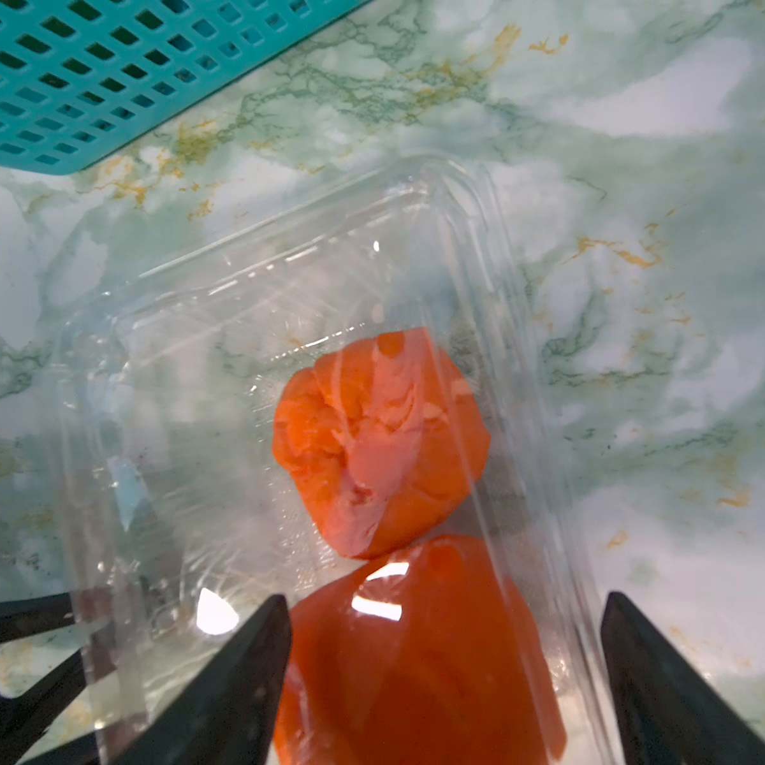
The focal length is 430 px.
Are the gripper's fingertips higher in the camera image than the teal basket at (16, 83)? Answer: No
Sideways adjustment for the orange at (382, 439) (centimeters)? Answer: 1.5 centimeters left
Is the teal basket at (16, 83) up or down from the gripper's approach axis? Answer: Up
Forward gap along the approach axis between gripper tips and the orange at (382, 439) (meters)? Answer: 0.041 meters
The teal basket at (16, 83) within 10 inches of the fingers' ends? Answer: Yes
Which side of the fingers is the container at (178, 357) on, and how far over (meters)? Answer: 0.115 meters left
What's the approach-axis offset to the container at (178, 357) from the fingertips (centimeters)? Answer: 11.0 centimeters
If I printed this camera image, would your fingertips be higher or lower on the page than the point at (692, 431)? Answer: Lower
